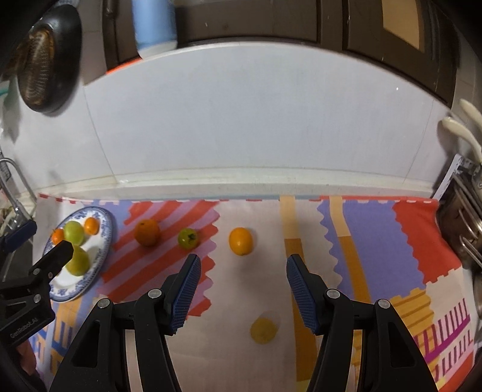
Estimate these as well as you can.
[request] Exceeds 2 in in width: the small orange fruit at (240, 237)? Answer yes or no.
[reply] no
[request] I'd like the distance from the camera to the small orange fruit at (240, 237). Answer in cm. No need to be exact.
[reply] 23 cm
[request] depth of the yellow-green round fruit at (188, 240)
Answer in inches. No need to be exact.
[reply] 9 in
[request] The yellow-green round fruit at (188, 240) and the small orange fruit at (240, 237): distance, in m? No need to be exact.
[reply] 0.07 m
